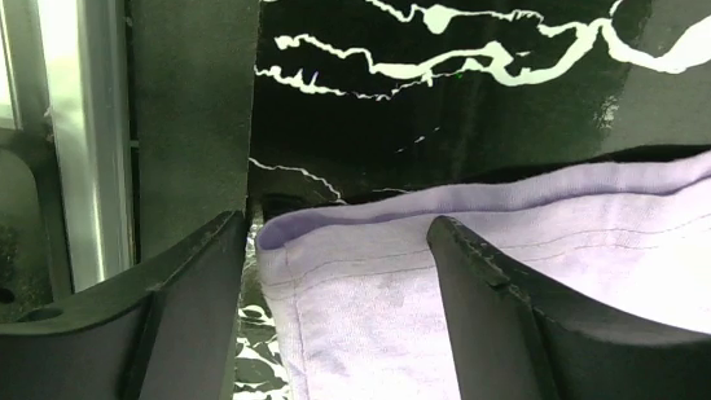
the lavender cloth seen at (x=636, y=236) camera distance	15.5 cm.
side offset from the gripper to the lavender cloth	Right by 9.2 cm.
